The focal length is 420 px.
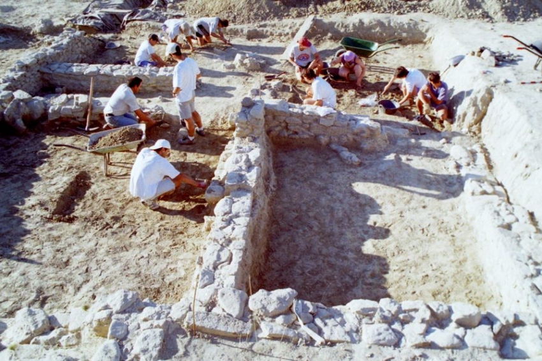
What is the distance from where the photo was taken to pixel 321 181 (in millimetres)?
7273

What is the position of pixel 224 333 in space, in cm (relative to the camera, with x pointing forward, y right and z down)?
(415, -46, 151)

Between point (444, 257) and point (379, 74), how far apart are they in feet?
19.2

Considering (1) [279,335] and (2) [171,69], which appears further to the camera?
(2) [171,69]

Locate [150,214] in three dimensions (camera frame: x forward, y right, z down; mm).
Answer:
(6625, -1898, 536)

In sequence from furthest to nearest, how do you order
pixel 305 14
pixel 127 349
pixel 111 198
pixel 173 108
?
1. pixel 305 14
2. pixel 173 108
3. pixel 111 198
4. pixel 127 349

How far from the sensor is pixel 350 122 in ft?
25.6

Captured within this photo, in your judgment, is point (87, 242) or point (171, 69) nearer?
point (87, 242)

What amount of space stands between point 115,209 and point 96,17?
893 cm

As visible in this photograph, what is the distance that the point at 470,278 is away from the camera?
560 cm

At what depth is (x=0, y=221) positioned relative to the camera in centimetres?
632

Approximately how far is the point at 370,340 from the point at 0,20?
48.2 feet

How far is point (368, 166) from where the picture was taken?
7.55 metres

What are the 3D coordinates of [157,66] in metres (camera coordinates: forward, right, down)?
(10.56, -2.83, -2.87)

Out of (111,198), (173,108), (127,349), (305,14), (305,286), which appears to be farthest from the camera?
(305,14)

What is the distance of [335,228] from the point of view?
643 centimetres

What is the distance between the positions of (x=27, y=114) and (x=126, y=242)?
4.25 metres

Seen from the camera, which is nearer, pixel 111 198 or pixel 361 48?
pixel 111 198

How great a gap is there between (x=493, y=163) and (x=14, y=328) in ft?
24.3

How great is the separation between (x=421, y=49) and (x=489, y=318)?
887 cm

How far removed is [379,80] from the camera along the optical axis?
10.2 metres

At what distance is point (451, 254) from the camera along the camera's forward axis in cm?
593

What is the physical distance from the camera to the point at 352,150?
792 cm
